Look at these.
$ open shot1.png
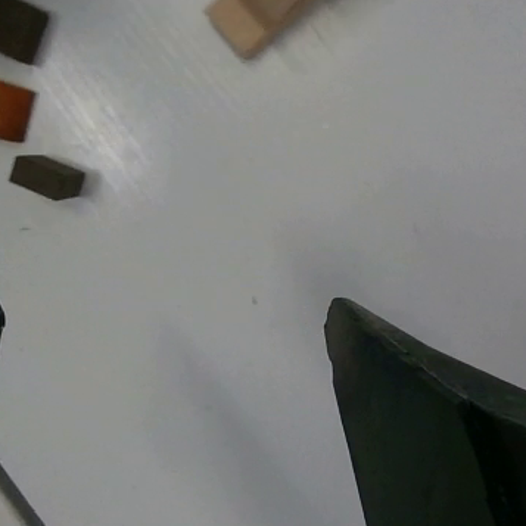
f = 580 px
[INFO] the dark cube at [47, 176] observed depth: 0.298 m
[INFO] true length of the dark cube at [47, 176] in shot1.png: 0.037 m
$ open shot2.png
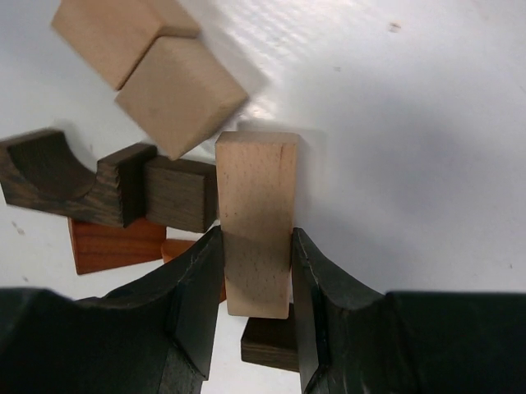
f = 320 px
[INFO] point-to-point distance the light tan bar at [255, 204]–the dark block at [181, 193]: 0.035 m
